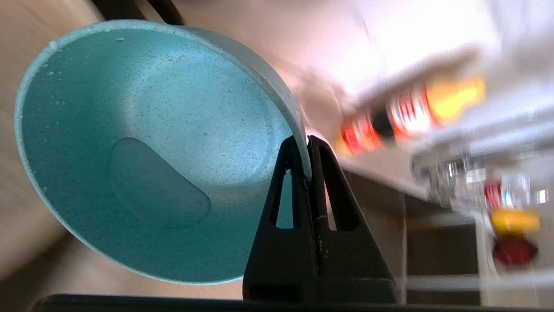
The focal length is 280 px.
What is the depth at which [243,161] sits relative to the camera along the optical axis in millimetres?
172

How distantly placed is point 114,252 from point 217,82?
0.096 metres

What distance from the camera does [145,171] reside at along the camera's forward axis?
0.529ft

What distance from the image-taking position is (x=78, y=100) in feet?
0.406

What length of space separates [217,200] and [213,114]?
5.4cm

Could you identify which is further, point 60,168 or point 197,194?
point 197,194

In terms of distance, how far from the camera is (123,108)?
0.490 ft

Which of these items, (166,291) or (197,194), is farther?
(166,291)

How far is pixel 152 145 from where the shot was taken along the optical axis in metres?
0.167

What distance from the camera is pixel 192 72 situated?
14.4cm

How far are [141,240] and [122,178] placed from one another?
36mm

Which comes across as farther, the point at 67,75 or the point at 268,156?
the point at 268,156

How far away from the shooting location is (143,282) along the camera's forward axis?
12.14 inches

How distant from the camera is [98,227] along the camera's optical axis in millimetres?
128

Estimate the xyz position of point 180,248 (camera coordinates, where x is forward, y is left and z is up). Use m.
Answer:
(0.147, 0.052, -0.048)

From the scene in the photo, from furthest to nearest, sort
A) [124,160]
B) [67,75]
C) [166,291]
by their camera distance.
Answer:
[166,291] > [124,160] > [67,75]

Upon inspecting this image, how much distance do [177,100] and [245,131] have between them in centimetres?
4.2

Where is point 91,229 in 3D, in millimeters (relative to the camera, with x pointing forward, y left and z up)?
(125, 85, -33)

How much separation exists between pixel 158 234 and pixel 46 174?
58mm

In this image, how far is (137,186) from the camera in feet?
0.510

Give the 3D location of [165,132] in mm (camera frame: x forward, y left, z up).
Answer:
(165, 67, 14)

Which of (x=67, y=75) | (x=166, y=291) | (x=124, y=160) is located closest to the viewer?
(x=67, y=75)
